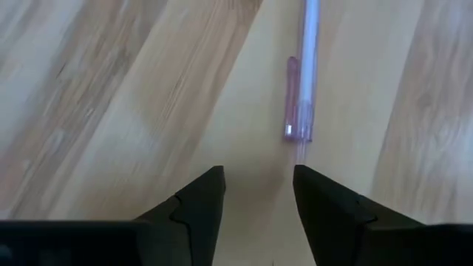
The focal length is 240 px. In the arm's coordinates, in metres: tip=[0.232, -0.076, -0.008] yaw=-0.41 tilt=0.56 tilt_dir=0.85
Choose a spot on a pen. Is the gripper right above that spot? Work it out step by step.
Pen: pixel (303, 82)
Spot straight below the gripper: (258, 177)
Gap right in the image ≈ 0.025 m
Gap up in the image ≈ 0.049 m
Image right, in the arm's axes = (cos(yaw), sin(yaw)) = (cos(-0.41), sin(-0.41)) = (0.917, -0.399)
Image up, in the arm's axes = (-sin(yaw), cos(yaw)) = (0.399, 0.917)
Move = gap right * image right + gap up * image up = 0.025 * (0.917, -0.399) + 0.049 * (0.399, 0.917) = (0.042, 0.035) m
Goal = tip + move = (0.232, -0.076) + (0.042, 0.035) = (0.274, -0.041) m
Length of the move = sqrt(0.042^2 + 0.035^2) = 0.055 m
Lined up (within 0.02 m)? 0.055 >= 0.02, so no
